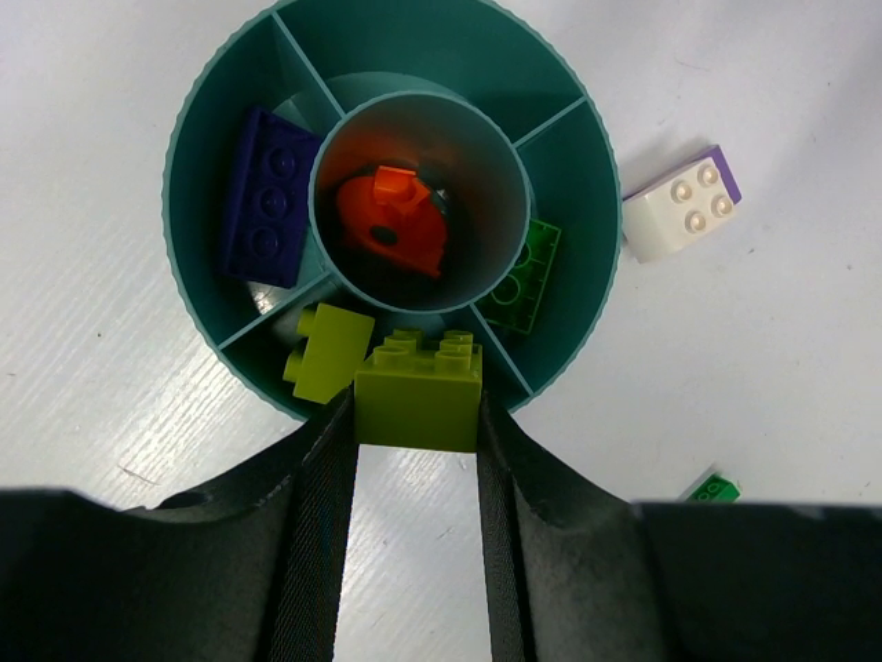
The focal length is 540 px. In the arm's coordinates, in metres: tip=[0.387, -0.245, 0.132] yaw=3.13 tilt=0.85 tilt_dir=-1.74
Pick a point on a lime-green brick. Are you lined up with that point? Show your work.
Lime-green brick: at (419, 392)
Spot straight below the gripper: (417, 398)
Offset right in the picture: about -0.002 m
Offset up in the picture: about 0.004 m
Picture right, in the arm's axes = (cos(yaw), sin(yaw)) = (cos(3.13), sin(3.13)) = (-1.000, 0.012)
Picture up, in the arm's axes = (-sin(yaw), cos(yaw)) = (-0.012, -1.000)
Move = offset right * picture right + offset up * picture up = -0.002 * (-1.000, 0.012) + 0.004 * (-0.012, -1.000) = (0.002, -0.004) m
Target = tip + move = (0.387, -0.245) + (0.002, -0.004) = (0.389, -0.249) m
Distance to move = sqrt(0.002^2 + (-0.004)^2) = 0.004 m
Lined up (within 0.02 m)? 0.004 < 0.02, so yes
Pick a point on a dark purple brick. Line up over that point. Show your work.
Dark purple brick: at (269, 197)
Spot straight below the gripper: (417, 398)
Offset right in the picture: about -0.050 m
Offset up in the picture: about 0.067 m
Picture right, in the arm's axes = (cos(yaw), sin(yaw)) = (cos(3.13), sin(3.13)) = (-1.000, 0.012)
Picture up, in the arm's axes = (-sin(yaw), cos(yaw)) = (-0.012, -1.000)
Move = offset right * picture right + offset up * picture up = -0.050 * (-1.000, 0.012) + 0.067 * (-0.012, -1.000) = (0.049, -0.068) m
Target = tip + move = (0.387, -0.245) + (0.049, -0.068) = (0.436, -0.313) m
Distance to move = sqrt(0.049^2 + (-0.068)^2) = 0.084 m
Lined up before the move (within 0.02 m)? 0.084 >= 0.02, so no
